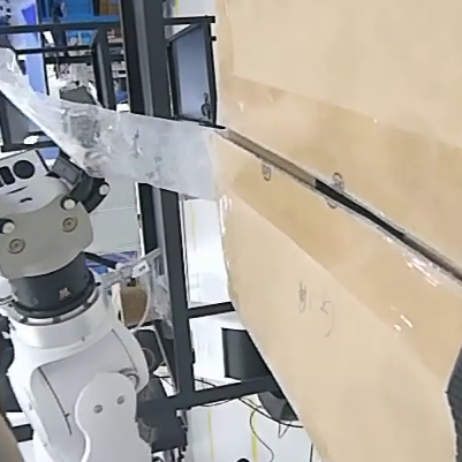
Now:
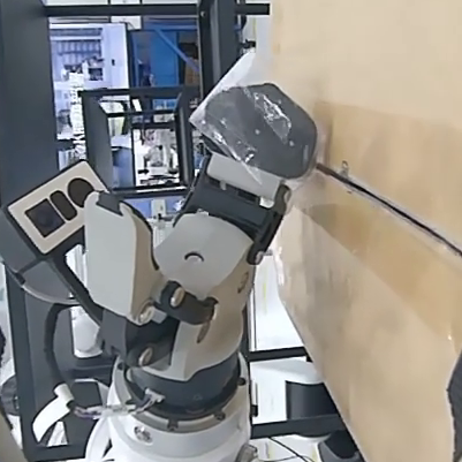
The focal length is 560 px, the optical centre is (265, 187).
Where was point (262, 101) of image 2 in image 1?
moved
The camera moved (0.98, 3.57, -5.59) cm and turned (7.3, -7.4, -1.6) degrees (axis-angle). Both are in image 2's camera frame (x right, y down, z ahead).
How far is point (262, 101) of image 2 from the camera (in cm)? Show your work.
In image 1: it moved, so can't triangulate
Depth ≈ 26.9 cm
